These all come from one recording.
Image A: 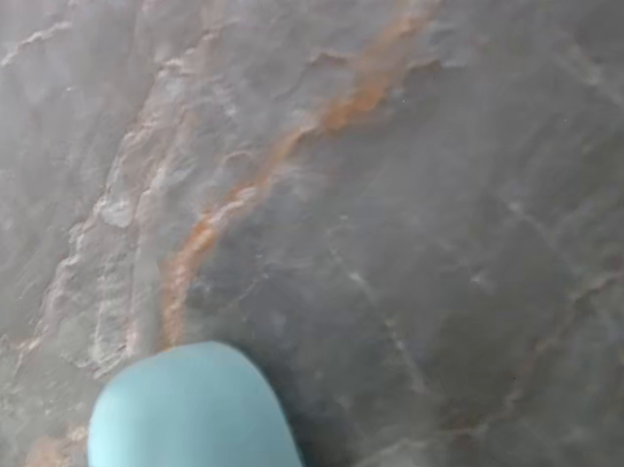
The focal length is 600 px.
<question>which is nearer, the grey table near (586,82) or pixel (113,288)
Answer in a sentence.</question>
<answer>In this photo, of the grey table near (586,82) and pixel (113,288), the one closer to the camera is the grey table near (586,82).</answer>
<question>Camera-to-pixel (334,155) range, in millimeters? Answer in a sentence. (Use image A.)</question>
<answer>The scene depth at pixel (334,155) is 129 millimeters.</answer>
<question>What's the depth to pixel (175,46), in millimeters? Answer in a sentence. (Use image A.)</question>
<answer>Judging by eye, pixel (175,46) is 154 millimeters from the camera.</answer>
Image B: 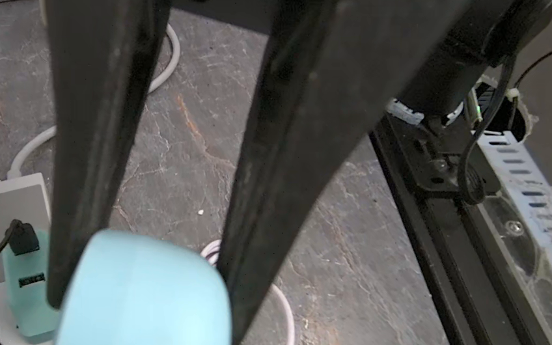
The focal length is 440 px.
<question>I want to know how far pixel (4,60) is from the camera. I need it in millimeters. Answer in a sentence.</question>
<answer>In camera coordinates, pixel (4,60) has a depth of 383 millimeters.</answer>
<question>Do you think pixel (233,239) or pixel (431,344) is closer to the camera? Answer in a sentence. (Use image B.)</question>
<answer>Of pixel (233,239) and pixel (431,344), nearest the camera position is pixel (233,239).</answer>
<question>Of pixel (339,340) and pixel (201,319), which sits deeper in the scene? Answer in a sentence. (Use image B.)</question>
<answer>Of pixel (339,340) and pixel (201,319), the one farther from the camera is pixel (339,340).</answer>
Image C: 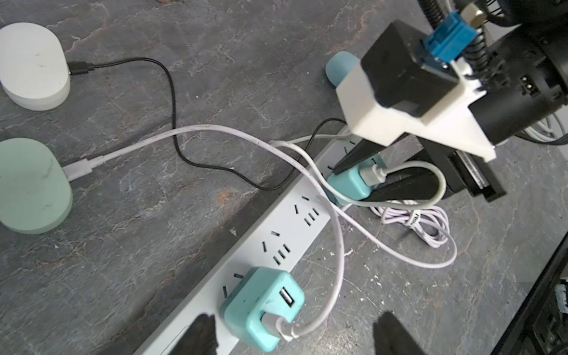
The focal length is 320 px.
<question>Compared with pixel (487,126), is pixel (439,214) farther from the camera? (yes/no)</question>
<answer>Yes.</answer>
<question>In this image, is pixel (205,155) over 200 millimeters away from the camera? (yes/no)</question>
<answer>Yes.</answer>
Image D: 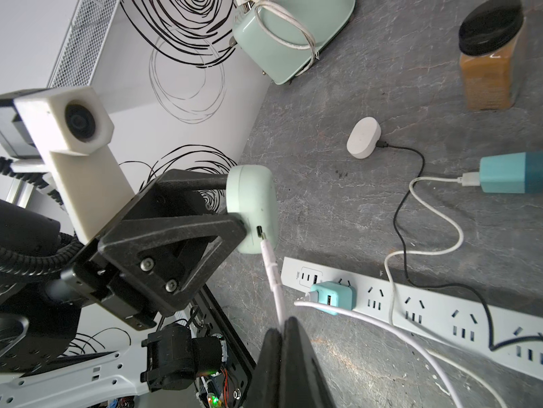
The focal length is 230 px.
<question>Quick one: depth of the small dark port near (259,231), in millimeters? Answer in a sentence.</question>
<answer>In camera coordinates, the small dark port near (259,231) has a depth of 149 millimeters.</answer>
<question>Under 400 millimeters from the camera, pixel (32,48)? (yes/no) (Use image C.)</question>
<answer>Yes.</answer>
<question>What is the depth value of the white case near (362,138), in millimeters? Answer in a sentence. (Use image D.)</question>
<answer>Relative to the camera, the white case near (362,138) sits at a depth of 359 millimeters.</answer>
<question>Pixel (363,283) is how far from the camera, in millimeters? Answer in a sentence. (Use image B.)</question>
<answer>From the lens, pixel (363,283) is about 335 millimeters away.</answer>
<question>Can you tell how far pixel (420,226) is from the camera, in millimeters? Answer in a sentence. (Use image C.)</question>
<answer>The z-distance from the camera to pixel (420,226) is 367 millimeters.</answer>
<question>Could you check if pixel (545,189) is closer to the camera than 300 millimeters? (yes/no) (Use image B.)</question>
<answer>No.</answer>
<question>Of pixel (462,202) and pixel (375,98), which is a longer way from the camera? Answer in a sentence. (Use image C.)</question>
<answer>Between pixel (375,98) and pixel (462,202), the one that lies farther from the camera is pixel (462,202).</answer>
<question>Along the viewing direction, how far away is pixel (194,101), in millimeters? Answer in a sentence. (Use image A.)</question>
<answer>The range from the camera to pixel (194,101) is 149 millimeters.</answer>
